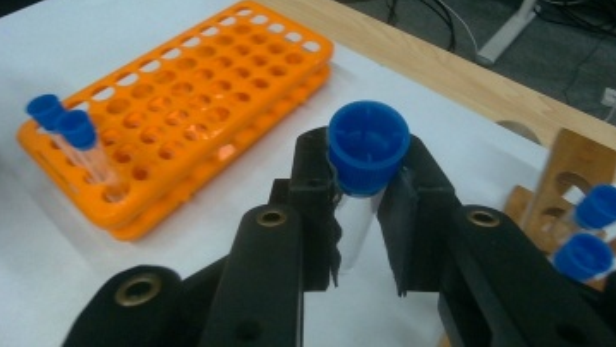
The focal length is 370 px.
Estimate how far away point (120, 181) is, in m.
0.244
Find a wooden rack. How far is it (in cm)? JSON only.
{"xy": [570, 174], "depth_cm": 21.6}
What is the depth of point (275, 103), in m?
0.333
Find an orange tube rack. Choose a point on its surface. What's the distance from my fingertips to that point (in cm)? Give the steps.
Where the fingertips would meet: at (348, 162), depth: about 11.2 cm
Orange tube rack: at (187, 115), depth: about 29.2 cm
Forward = object depth - fingertip depth = 29.2 - 11.2 = 18.0 cm
Right of the fingertips: about -11.1 cm
Down from the fingertips: about -2.6 cm
Straight-line distance = sqrt(forward^2 + right^2 + down^2) = sqrt(18.0^2 + (-11.1)^2 + (-2.6)^2) = 21.3 cm
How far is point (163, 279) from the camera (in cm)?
5.8
